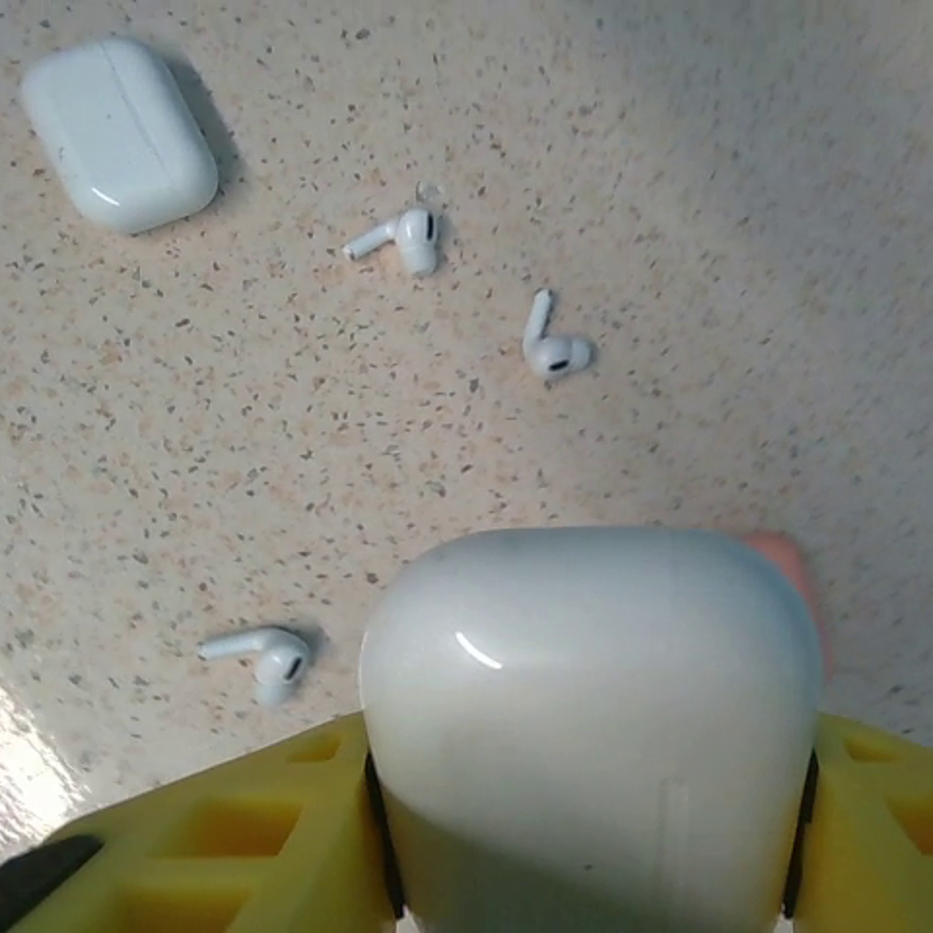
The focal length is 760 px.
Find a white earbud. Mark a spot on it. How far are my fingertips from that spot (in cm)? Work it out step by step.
Where the fingertips would meet: at (593, 757), depth ≈ 9.3 cm
White earbud: at (282, 652), depth ≈ 22.9 cm
Forward = object depth − fingertip depth = 22.9 − 9.3 = 13.6 cm
Right of the fingertips ≈ -9.2 cm
Down from the fingertips ≈ 1.9 cm
Distance = √(forward² + right² + down²) = √(13.6² + (-9.2)² + 1.9²) = 16.5 cm
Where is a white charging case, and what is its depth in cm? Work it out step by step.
Position in the image: (115, 125)
Edges: (76, 48), (163, 222)
Size in pixels = √((163 − 76)² + (222 − 48)²) = 195 px
True size ≈ 5.7 cm
Distance = focal length × true size / size in pixels = 760 × 5.7 / 195 = 22.2 cm
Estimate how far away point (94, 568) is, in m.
0.23
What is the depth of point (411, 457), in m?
0.26
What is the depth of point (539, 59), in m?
0.29
